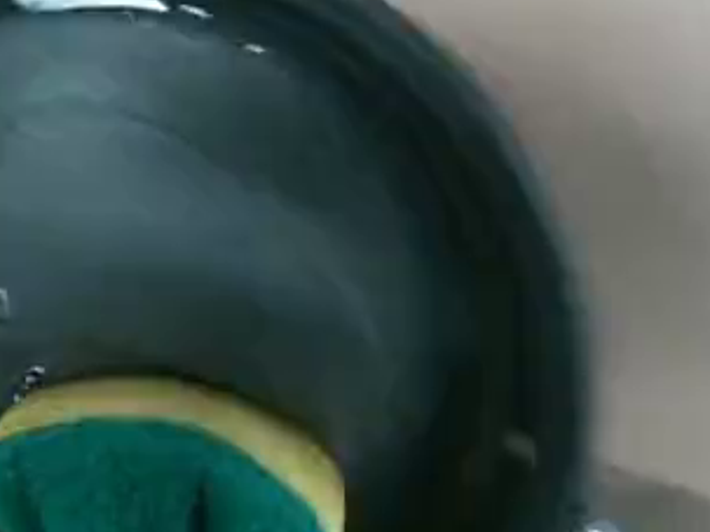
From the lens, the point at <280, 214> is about 16 cm away.
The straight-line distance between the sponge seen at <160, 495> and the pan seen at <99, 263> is 5 cm.
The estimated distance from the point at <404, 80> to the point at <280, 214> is 3 cm.
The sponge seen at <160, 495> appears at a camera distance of 13 cm.
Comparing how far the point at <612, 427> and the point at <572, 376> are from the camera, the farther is the point at <612, 427>.
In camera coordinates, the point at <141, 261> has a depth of 16 cm.
